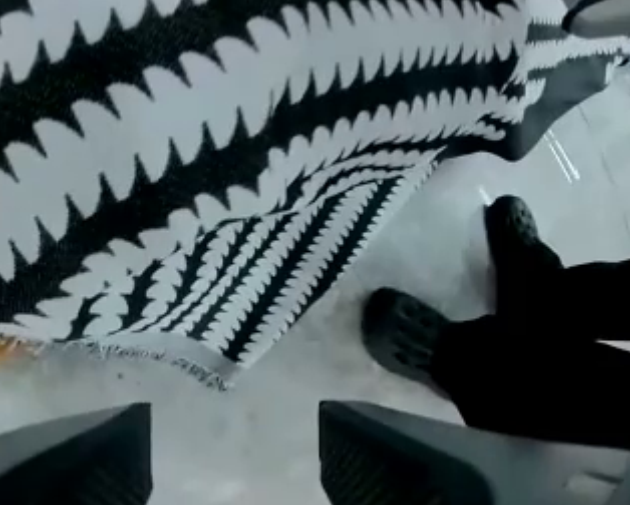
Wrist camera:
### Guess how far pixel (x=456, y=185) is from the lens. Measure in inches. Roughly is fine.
Its depth is about 25 in.

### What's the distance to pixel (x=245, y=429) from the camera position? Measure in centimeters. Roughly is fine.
Somewhere near 42 cm.

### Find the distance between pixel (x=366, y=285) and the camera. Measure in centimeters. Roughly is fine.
It's about 52 cm away.

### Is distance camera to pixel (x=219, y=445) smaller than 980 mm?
yes

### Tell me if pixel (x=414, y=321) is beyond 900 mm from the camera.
no

